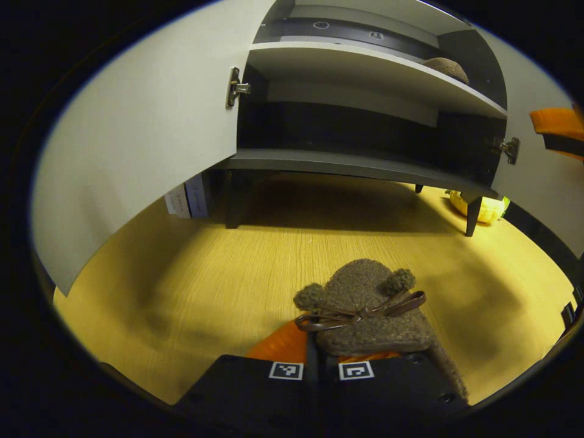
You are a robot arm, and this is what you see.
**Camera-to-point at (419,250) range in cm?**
Looks like 25.4 centimetres.

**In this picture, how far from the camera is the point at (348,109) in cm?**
That's 39.5 centimetres.

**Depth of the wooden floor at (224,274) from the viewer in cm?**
Close to 21.2 centimetres.

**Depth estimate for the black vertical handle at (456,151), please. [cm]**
I don't see any black vertical handle in this image.

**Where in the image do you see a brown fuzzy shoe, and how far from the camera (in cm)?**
(370,302), 10.6 centimetres

